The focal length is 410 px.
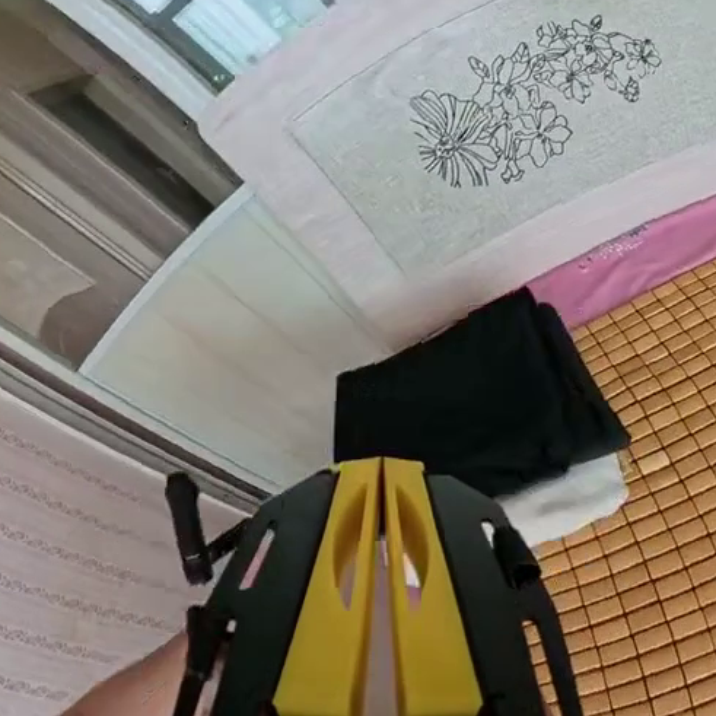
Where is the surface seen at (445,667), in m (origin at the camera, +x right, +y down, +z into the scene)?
(0.015, 0.050, 0.054)

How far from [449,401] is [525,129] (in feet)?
1.408

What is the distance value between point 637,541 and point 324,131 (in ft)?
2.116

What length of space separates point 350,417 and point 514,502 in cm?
22.5

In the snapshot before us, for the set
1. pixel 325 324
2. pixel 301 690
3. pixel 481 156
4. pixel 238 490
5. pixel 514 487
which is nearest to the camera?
pixel 301 690

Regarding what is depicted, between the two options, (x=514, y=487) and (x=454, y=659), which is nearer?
(x=454, y=659)

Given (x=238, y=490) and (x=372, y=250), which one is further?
(x=238, y=490)

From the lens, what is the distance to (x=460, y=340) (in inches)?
18.30

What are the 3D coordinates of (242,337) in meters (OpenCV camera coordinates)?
(-0.263, -0.053, 0.931)

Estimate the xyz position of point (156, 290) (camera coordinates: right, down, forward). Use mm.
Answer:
(-427, -159, 833)

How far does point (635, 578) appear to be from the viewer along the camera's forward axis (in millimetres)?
314

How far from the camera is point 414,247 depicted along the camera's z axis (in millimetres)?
658

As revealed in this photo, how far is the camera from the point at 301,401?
1.086 metres

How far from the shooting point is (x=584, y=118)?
0.520m

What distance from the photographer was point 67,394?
0.948 meters

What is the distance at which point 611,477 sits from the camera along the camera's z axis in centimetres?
35.2

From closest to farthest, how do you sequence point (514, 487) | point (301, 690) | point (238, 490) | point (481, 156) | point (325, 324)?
point (301, 690) → point (514, 487) → point (481, 156) → point (325, 324) → point (238, 490)

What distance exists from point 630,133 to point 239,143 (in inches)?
22.74

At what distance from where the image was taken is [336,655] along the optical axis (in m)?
0.056

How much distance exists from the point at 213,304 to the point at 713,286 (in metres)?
0.901

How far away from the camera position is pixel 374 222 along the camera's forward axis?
2.087 feet

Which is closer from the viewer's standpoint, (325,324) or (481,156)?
(481,156)

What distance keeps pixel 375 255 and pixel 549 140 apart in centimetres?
32.5
